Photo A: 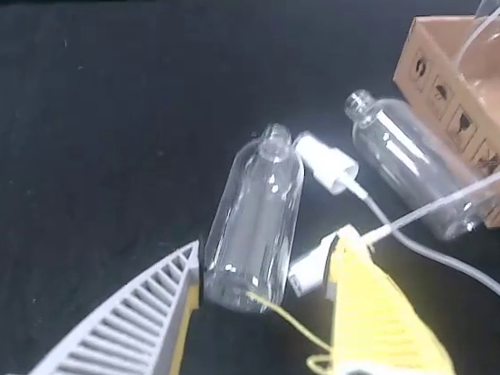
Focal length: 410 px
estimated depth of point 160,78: 0.361 metres.
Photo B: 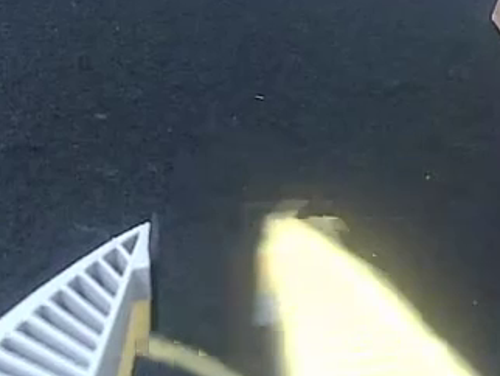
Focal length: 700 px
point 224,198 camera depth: 0.264 metres.
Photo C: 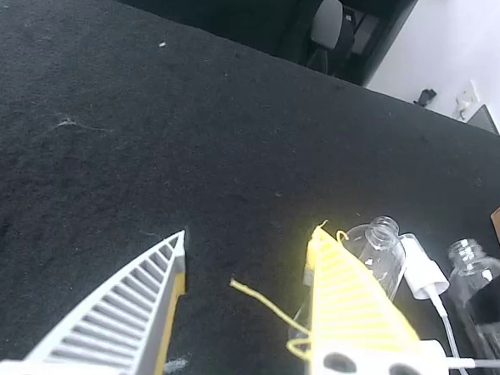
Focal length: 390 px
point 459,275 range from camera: 0.290 metres.
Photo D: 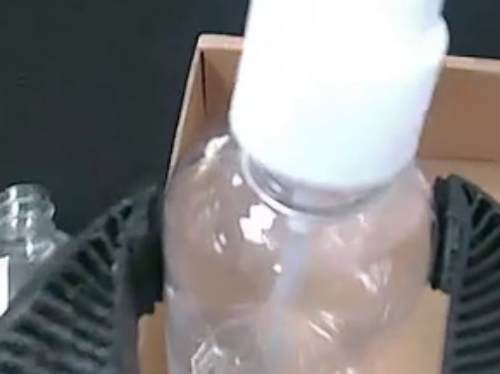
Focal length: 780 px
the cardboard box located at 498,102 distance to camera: 0.269 metres.
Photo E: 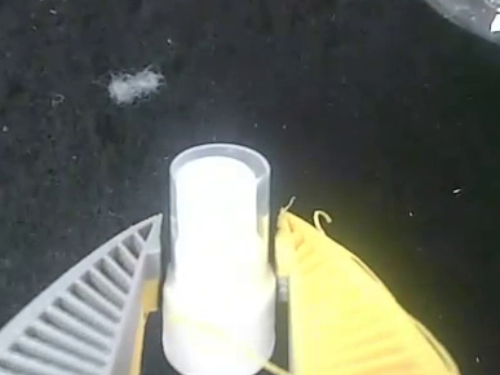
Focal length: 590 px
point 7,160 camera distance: 0.142 metres.
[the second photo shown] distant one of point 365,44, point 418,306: Point 365,44.
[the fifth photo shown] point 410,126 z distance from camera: 0.146 metres.
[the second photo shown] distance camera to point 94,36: 0.313 metres.
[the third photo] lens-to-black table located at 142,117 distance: 0.338 metres.
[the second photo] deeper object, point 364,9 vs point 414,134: Point 364,9.
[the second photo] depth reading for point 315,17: 0.339 metres.
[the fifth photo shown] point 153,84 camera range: 0.141 metres.
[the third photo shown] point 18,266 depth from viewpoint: 0.217 metres.
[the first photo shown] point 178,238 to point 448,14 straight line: 0.396 metres.
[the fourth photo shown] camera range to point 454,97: 0.270 metres.
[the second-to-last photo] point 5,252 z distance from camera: 0.245 metres.
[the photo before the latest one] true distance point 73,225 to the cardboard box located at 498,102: 0.156 metres.
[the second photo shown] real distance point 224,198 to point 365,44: 0.117 metres.
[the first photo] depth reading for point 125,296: 0.101 metres.
